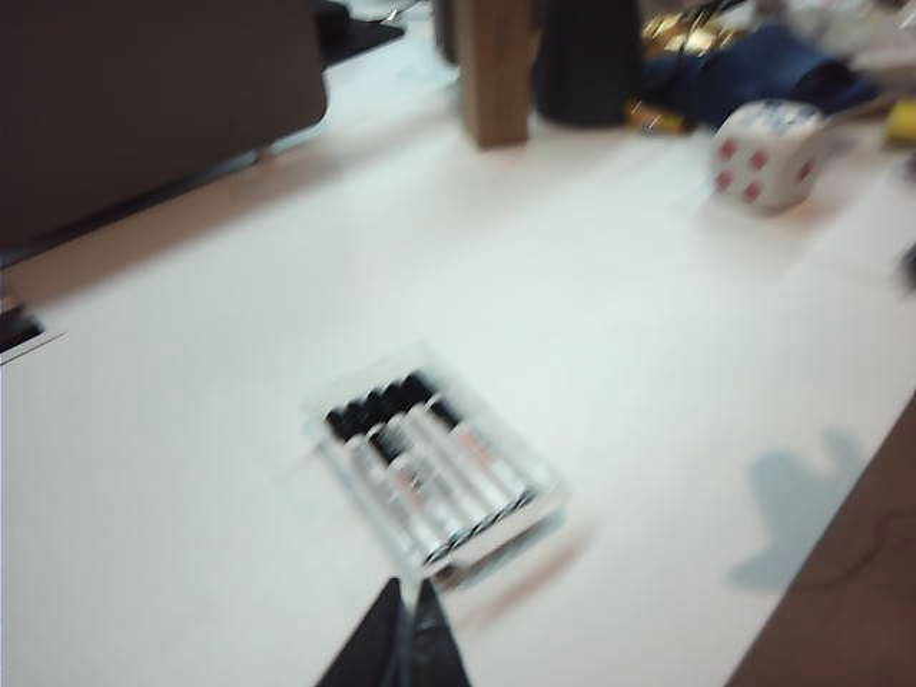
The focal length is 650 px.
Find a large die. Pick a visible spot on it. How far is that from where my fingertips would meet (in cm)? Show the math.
Where the fingertips would meet: pixel (406, 605), depth ~ 9.5 cm
Large die: pixel (767, 153), depth ~ 61.0 cm
Forward = object depth - fingertip depth = 61.0 - 9.5 = 51.5 cm
Right of the fingertips ~ 28.7 cm
Down from the fingertips ~ -21.7 cm
Straight-line distance = sqrt(forward**2 + right**2 + down**2) = sqrt(51.5**2 + 28.7**2 + (-21.7)**2) = 62.8 cm
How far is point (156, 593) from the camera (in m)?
0.372
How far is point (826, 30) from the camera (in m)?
0.812
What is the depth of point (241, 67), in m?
0.704
